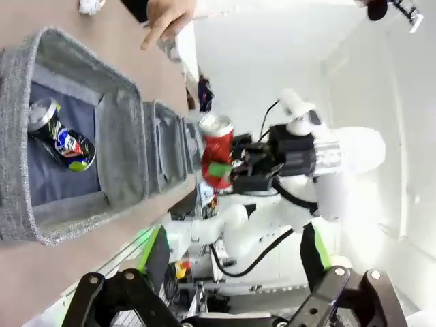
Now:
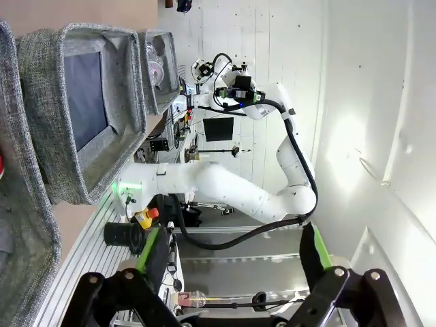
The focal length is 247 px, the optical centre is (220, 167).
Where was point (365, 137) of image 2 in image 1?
[378, 203]
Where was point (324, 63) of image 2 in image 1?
hidden
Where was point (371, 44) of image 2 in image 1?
[370, 115]
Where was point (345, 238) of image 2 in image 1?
hidden
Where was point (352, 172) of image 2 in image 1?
[372, 239]
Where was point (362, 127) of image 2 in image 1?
[375, 194]
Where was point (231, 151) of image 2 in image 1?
hidden
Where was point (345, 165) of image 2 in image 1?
[366, 235]
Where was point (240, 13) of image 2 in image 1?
[254, 109]
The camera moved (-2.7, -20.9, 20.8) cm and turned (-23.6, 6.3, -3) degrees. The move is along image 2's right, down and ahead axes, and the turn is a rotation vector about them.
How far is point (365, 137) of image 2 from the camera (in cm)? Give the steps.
In image 1: (378, 203)
Lens distortion: too large to triangulate
Estimated depth ≈ 222.4 cm
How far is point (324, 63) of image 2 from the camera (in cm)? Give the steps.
In image 1: hidden, so can't triangulate
Estimated depth ≈ 308.5 cm
